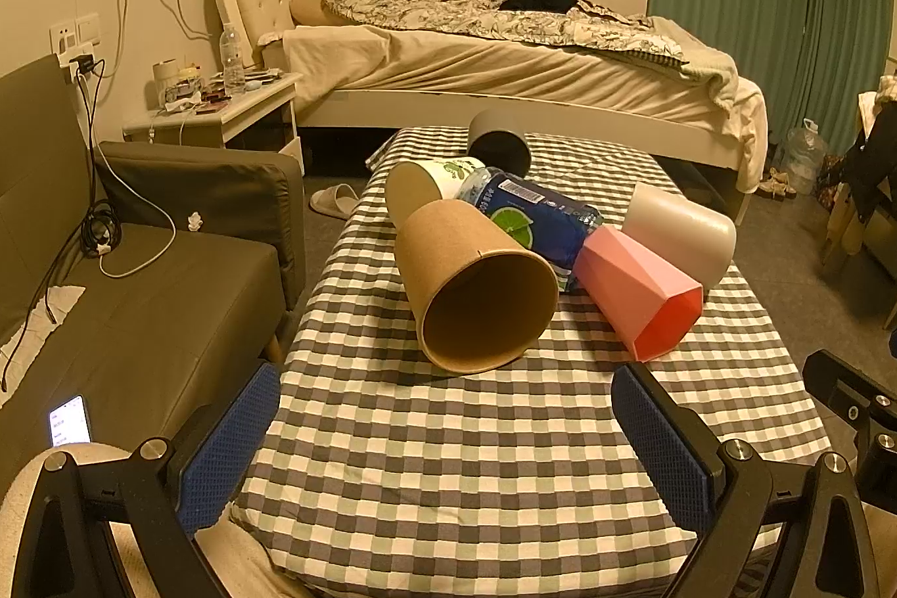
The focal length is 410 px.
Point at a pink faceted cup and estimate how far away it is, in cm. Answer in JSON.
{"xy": [641, 292], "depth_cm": 23.5}
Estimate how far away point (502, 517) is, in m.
0.17
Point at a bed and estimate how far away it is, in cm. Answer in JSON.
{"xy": [512, 69], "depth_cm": 122.6}
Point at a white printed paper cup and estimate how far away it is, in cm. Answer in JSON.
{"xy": [420, 187], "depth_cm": 32.7}
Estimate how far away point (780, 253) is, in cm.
127.5
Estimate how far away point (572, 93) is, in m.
1.25
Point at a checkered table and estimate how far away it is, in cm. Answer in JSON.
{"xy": [460, 457], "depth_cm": 19.8}
